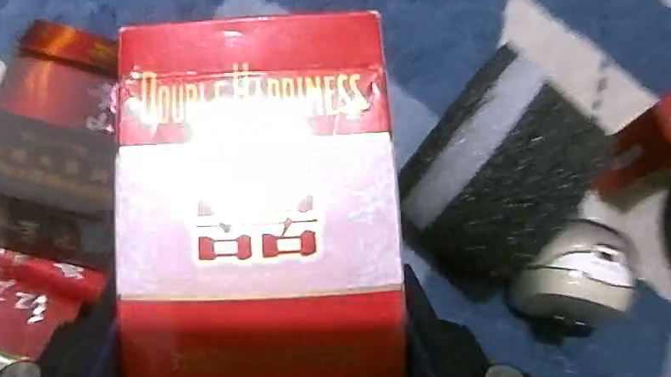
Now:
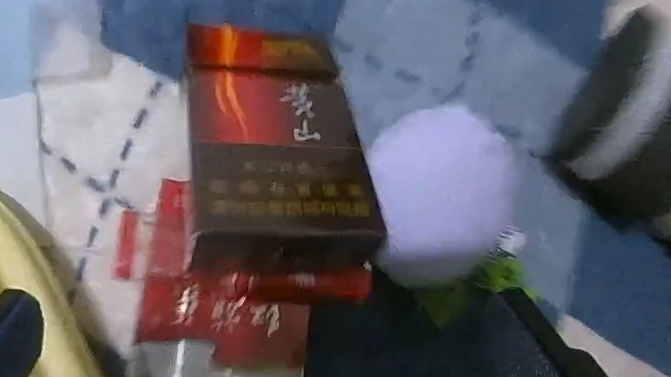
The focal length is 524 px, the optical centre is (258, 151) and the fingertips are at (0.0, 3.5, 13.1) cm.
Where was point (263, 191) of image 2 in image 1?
[31, 160]
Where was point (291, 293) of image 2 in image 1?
[58, 285]
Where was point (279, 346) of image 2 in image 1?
[36, 336]
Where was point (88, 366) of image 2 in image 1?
out of view
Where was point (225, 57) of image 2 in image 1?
[53, 48]
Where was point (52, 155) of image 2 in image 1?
out of view
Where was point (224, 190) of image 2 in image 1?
out of view
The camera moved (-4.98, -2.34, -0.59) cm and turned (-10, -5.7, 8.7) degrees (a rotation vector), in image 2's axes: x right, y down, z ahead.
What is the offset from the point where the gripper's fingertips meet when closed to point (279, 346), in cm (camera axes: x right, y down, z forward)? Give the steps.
Same point in image 1: (36, 336)
Lens distortion: too large to triangulate
Estimated depth ~ 15.2 cm
Right of the camera ~ 0.6 cm
Down from the camera ~ 5.9 cm
From the fingertips = (right, down, depth) - fingertips = (0.6, 5.9, 15.2) - (0.0, 3.5, 13.1) = (0.6, 2.4, 2.1) cm
Between the fingers? no
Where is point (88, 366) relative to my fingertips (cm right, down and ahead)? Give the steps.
Same point in image 1: out of view, so can't triangulate
Estimated depth ~ 15.7 cm
Right of the camera ~ -5.6 cm
Down from the camera ~ 7.1 cm
From the fingertips = (right, down, depth) - fingertips = (-5.6, 7.1, 15.7) - (0.0, 3.5, 13.1) = (-5.6, 3.6, 2.6) cm
Between the fingers? no
